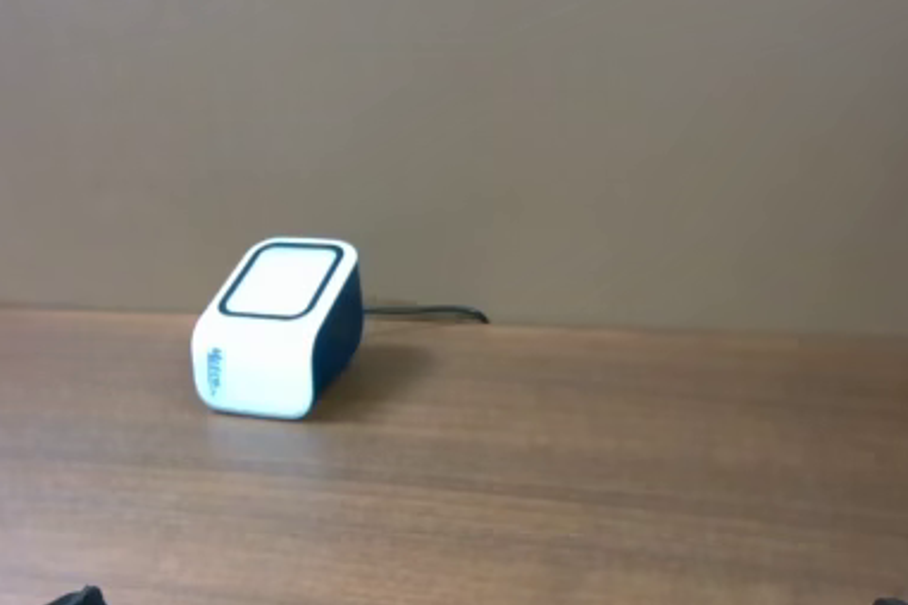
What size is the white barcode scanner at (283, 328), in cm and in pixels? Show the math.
Real size ≈ 11.2 cm
Endpoints: (194, 328), (361, 328)
Apparent size = 361 − 194 = 167 px
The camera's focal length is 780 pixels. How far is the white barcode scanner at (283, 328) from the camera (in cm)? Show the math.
Distance = focal length × real size / apparent size = 780 × 11.2 / 167 = 52.3 cm
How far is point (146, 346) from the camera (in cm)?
63.4
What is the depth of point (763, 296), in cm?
59.4
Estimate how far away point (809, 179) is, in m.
0.549
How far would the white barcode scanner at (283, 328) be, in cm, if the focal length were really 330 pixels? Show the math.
Distance = focal length × real size / apparent size = 330 × 11.2 / 167 = 22.1 cm
